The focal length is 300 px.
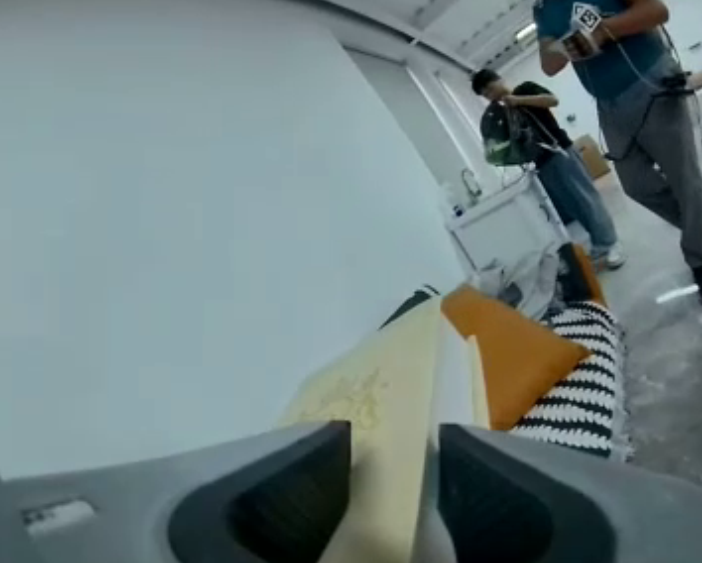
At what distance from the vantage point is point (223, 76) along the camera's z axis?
1064mm

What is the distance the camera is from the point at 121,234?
0.686 m

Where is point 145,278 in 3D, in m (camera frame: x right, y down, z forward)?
(-0.511, -0.005, 0.692)

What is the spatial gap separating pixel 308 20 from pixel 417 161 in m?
1.263

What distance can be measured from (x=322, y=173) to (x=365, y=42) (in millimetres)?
2043

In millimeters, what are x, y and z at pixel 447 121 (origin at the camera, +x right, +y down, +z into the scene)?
(1035, -1800, 2989)

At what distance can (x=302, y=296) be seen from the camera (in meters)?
0.942

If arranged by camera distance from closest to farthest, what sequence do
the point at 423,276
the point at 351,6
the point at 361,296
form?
the point at 361,296 → the point at 423,276 → the point at 351,6

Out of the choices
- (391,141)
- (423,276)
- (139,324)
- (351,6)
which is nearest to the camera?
(139,324)

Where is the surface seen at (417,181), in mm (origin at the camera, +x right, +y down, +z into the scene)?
(378, -586, 1659)

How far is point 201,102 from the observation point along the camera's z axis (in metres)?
0.964

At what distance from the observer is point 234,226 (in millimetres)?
891

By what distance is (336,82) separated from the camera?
1.557 meters

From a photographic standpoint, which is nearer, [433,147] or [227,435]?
[227,435]

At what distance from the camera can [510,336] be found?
0.687 metres

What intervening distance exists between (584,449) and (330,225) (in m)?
1.021

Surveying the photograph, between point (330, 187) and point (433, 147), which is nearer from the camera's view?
point (330, 187)

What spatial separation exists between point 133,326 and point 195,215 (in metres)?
0.351

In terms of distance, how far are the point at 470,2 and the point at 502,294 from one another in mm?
3914

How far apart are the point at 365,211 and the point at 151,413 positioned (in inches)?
40.96

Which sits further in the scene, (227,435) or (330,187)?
(330,187)

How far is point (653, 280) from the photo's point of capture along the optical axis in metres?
1.068

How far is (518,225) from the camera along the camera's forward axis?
1394mm
